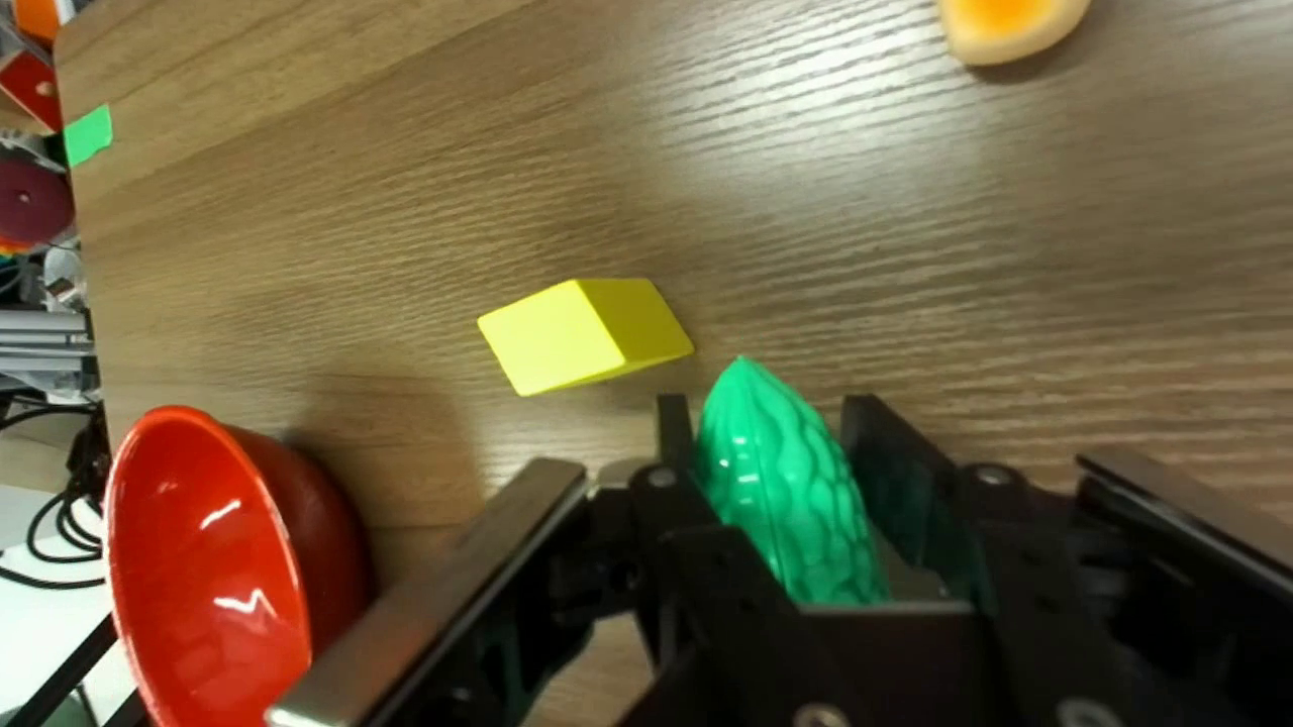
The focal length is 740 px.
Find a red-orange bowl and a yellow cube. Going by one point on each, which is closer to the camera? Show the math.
Red-orange bowl: pixel (218, 576), depth ~ 36.6 cm
Yellow cube: pixel (585, 337), depth ~ 20.2 cm
Depths: 20.2 < 36.6
Closer to the camera: yellow cube
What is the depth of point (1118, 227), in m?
0.174
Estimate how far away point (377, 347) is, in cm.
31.1
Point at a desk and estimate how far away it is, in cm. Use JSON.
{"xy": [353, 191], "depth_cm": 31.1}
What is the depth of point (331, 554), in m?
0.286
